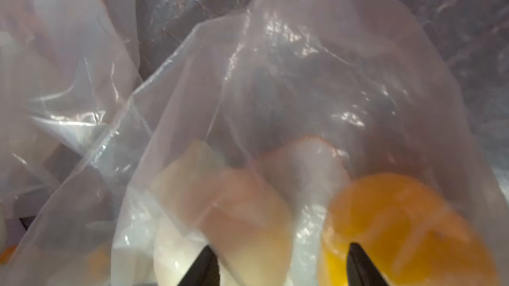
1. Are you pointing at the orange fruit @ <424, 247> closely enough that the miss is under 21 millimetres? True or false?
False.
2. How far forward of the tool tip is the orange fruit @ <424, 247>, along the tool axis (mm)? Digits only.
7
